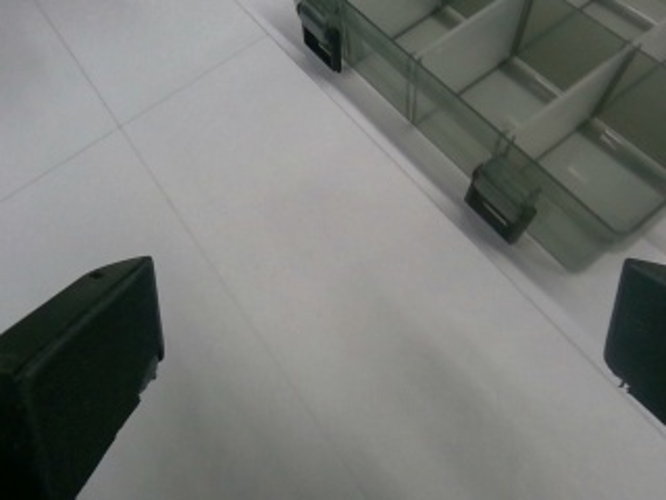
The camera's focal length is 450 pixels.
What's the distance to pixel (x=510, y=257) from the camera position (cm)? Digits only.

18.0

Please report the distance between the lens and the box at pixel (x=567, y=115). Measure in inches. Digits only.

6.8

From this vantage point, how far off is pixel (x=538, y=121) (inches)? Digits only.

6.2

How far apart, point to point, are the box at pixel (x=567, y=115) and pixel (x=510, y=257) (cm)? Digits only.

5.9

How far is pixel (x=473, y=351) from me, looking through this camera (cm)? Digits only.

16.9

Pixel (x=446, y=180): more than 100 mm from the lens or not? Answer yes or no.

yes

